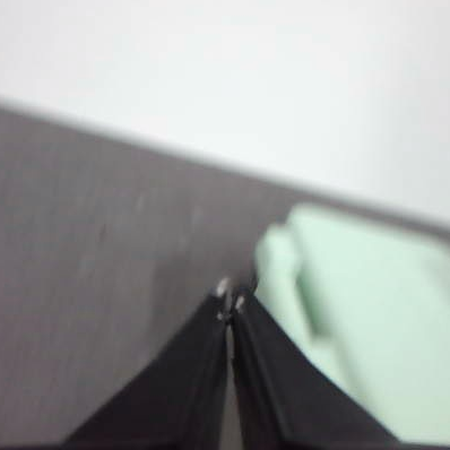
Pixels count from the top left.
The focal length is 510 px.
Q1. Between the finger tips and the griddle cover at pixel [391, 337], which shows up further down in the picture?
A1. the griddle cover at pixel [391, 337]

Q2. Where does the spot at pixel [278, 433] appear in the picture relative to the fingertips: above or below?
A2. below

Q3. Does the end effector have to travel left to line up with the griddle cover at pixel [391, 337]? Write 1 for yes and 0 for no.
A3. 0

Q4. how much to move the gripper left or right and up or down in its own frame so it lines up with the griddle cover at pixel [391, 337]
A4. right: 9.2 cm / down: 11.7 cm

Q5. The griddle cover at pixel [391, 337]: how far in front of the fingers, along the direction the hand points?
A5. 13.0 cm

